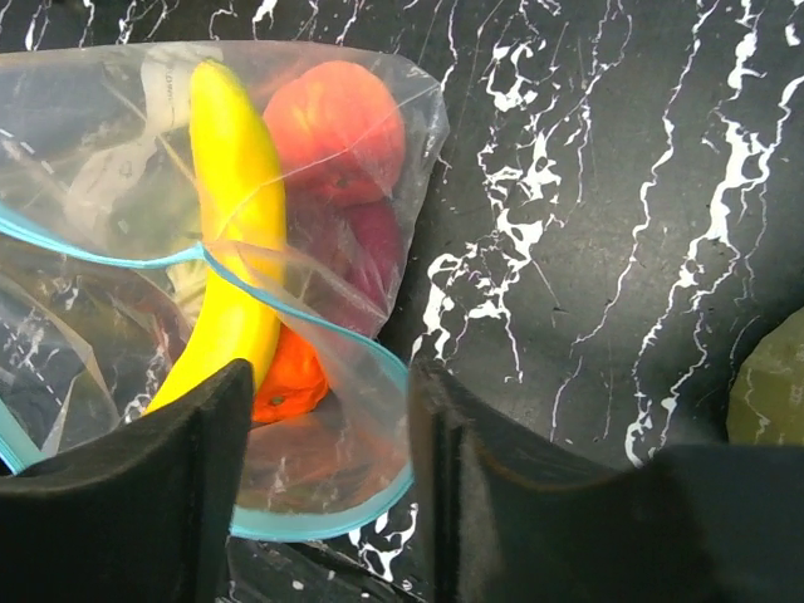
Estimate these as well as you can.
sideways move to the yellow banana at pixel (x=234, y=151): Left: 3.7 cm
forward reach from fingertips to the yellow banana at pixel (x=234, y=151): 9.3 cm
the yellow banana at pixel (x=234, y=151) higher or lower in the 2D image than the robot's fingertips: Higher
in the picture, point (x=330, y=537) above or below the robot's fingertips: Below
